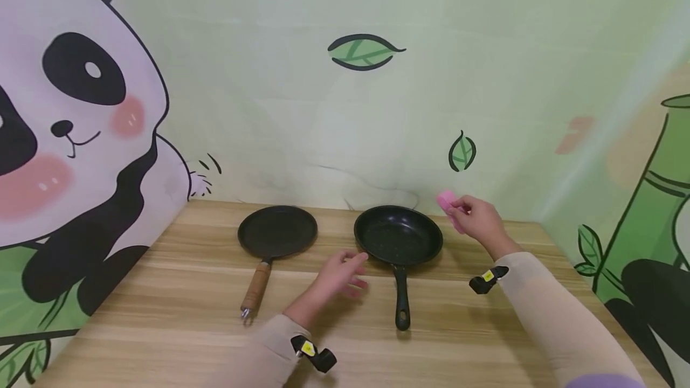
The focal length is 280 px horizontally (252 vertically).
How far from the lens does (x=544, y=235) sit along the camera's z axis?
29.77 inches

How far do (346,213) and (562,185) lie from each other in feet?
1.825

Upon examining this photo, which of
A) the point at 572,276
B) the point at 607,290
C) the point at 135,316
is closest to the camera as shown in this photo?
the point at 135,316

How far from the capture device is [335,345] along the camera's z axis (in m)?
0.489

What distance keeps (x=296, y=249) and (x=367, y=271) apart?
174mm

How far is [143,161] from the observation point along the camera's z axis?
23.03 inches

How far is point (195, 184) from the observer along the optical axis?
0.764 meters

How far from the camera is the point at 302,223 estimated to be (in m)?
0.728

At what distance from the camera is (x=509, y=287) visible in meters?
0.444

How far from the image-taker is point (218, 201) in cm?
79.4

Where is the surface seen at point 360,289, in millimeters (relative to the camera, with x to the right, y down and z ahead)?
(22, 213, 557)

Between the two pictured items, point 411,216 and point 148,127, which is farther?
point 411,216

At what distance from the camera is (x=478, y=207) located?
1.812 ft

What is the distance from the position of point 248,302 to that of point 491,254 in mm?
453

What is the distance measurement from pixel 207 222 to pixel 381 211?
0.447m

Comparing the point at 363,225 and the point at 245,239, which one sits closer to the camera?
the point at 245,239

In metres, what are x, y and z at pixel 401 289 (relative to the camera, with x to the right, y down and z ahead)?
(0.098, 0.200, 0.526)

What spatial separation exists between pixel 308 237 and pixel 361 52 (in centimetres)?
46.1

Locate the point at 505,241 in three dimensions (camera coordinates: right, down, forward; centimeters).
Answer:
(27.8, 9.4, 50.0)

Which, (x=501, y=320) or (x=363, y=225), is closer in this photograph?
(x=501, y=320)

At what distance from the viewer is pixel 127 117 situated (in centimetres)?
51.8

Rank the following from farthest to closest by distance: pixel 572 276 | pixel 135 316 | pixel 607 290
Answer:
pixel 572 276 > pixel 607 290 > pixel 135 316

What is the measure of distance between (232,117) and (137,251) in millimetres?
391
